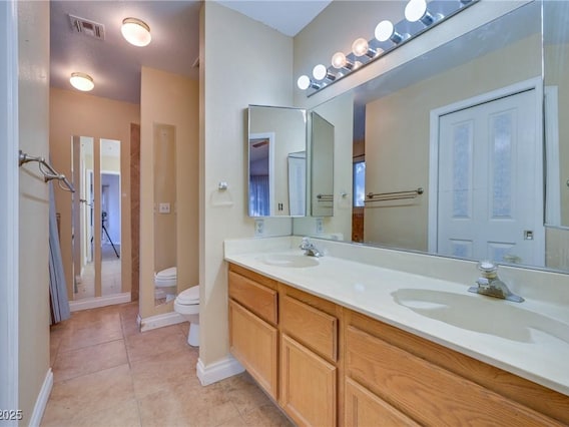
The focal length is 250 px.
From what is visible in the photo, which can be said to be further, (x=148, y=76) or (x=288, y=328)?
(x=148, y=76)

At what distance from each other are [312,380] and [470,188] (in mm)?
1057

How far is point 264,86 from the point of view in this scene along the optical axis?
194 cm

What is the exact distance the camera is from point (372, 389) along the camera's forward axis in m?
0.82

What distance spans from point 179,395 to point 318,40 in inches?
102

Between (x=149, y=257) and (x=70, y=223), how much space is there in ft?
4.08

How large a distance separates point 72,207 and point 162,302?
1596mm

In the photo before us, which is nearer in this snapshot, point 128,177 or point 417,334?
point 417,334

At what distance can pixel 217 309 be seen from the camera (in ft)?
5.73

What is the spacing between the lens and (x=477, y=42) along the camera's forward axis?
3.46 feet

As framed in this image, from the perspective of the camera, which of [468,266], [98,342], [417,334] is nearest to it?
[417,334]

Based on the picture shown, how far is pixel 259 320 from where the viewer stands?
1.39 meters

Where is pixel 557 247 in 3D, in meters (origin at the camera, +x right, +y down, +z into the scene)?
(0.95, 0.12, 0.86)

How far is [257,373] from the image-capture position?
1412 mm

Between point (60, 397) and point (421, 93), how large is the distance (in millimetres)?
2702

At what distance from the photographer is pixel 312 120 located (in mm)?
1956

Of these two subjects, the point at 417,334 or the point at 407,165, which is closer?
the point at 417,334

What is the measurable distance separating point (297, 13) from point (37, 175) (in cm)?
196

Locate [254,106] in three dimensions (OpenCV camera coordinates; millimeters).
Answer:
(-213, -779, 1831)

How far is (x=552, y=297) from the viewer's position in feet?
2.70

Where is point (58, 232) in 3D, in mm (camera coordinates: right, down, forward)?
(-2554, 210, 2861)

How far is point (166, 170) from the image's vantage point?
8.89 feet

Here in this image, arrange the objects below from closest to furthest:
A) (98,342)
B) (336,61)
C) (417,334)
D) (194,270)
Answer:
(417,334) → (336,61) → (98,342) → (194,270)
